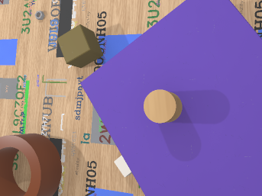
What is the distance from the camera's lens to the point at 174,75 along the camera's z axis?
0.297 meters

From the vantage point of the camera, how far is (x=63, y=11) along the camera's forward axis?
0.461 m

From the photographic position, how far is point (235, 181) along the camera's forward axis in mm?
271

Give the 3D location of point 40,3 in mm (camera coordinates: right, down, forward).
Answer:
(-149, -157, 478)

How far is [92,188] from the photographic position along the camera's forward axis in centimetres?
42.4

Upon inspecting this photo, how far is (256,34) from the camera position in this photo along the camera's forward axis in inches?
10.65

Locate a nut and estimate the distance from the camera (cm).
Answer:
(38, 14), 47.5 cm

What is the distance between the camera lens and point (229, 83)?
27.7cm

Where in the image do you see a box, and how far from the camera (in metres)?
(221, 123), 0.278 metres

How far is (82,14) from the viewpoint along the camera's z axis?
44.8cm

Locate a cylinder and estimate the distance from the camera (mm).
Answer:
[162,106], 270 mm

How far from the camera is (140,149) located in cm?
30.6

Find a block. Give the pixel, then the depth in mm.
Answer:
(80, 46), 398 mm
